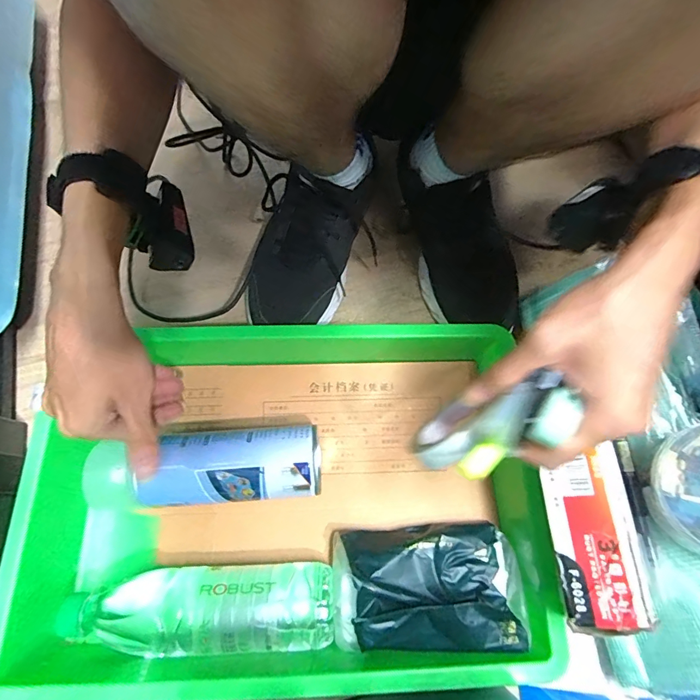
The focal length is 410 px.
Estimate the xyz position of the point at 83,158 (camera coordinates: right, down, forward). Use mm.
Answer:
(-173, -124, 266)

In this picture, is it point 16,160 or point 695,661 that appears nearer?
point 695,661

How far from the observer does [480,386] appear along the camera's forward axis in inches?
10.28

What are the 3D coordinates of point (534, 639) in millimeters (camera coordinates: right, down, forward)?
(143, 224, 317)

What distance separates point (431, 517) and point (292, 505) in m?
0.13

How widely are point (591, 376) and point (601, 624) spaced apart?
0.18m

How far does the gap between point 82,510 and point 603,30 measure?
0.51m

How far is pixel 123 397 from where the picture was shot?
27.2 cm

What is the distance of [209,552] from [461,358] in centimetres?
31.6

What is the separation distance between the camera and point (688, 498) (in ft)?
0.95

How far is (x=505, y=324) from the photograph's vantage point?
444mm

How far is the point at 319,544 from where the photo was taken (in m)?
0.38

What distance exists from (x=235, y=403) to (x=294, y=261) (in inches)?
6.39

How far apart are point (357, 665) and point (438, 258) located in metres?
0.38

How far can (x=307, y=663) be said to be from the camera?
322 millimetres

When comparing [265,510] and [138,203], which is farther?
[265,510]

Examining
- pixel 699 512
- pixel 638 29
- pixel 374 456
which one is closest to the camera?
pixel 638 29

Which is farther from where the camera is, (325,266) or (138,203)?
(325,266)

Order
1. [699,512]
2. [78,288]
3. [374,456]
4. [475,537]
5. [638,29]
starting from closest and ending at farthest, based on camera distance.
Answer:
1. [638,29]
2. [78,288]
3. [699,512]
4. [475,537]
5. [374,456]

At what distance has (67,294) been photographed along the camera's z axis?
247 millimetres

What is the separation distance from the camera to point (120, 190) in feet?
0.92

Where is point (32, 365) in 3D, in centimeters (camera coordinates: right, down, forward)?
(-35.0, 1.7, 45.2)

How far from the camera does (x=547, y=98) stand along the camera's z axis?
22.9cm
